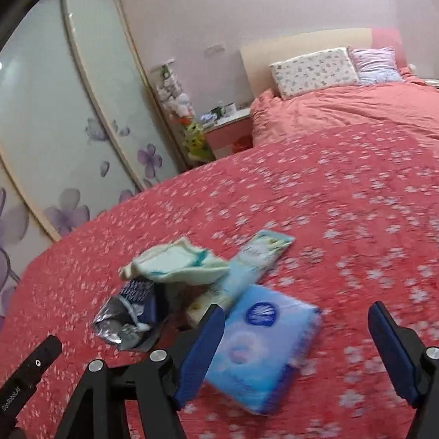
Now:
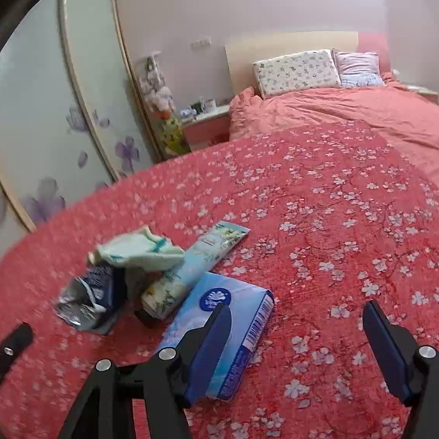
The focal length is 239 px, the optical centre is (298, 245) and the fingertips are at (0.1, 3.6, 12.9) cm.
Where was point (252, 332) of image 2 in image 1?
[296, 349]
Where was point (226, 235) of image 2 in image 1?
[269, 245]
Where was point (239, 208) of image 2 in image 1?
[280, 215]
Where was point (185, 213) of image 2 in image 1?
[222, 222]
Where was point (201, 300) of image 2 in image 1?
[246, 315]
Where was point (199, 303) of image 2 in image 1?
[244, 317]
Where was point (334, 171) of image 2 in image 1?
[371, 175]
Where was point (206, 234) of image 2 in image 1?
[249, 244]
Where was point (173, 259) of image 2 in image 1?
[217, 272]
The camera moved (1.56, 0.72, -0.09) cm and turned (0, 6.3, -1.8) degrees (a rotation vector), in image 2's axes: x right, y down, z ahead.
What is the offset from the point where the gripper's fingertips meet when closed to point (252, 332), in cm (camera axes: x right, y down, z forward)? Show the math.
In image 1: (296, 349)
Lens distortion: too large to triangulate
Depth by eye ≈ 12.5 cm
Right of the camera ≈ -2.6 cm
Down from the camera ≈ 4.9 cm
Offset = (right, down, depth) - fingertips = (-2.6, 4.9, 12.5) - (0.1, 3.6, 12.9) = (-2.7, 1.3, -0.4) cm
Would closing now pinch that exact spot? maybe
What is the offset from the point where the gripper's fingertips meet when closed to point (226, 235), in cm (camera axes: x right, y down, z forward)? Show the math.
In image 1: (269, 245)
Lens distortion: too large to triangulate
Depth by eye ≈ 19.3 cm
Right of the camera ≈ -6.1 cm
Down from the camera ≈ -0.8 cm
Offset = (right, down, depth) - fingertips = (-6.1, -0.8, 19.3) - (0.1, 3.6, 12.9) = (-6.2, -4.4, 6.4) cm
Would closing now pinch that exact spot? no
